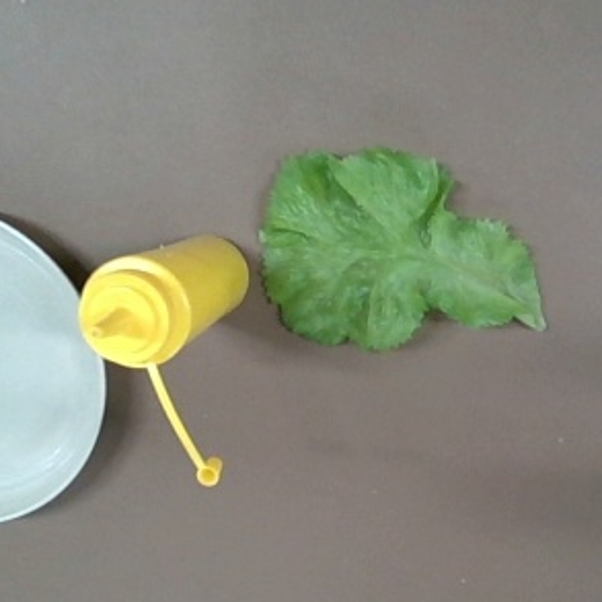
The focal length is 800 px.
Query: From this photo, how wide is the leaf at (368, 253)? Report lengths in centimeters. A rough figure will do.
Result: Best guess: 14 cm.
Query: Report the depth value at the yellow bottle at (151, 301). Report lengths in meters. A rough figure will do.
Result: I'd say 0.32 m.
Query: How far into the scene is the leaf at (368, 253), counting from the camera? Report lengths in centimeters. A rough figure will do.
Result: Looks like 44 cm.
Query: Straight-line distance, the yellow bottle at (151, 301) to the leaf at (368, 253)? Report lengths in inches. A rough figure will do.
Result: Around 6 in, point to point.
